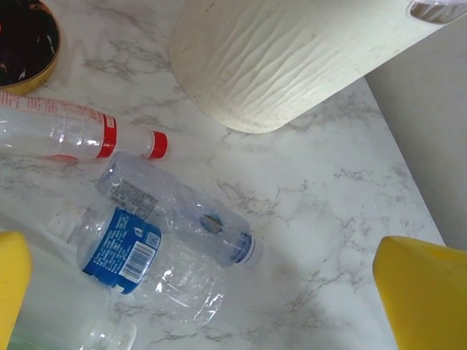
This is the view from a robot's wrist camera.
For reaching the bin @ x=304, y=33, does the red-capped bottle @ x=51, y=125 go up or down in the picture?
up

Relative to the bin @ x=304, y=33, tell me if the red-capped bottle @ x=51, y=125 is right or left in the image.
left

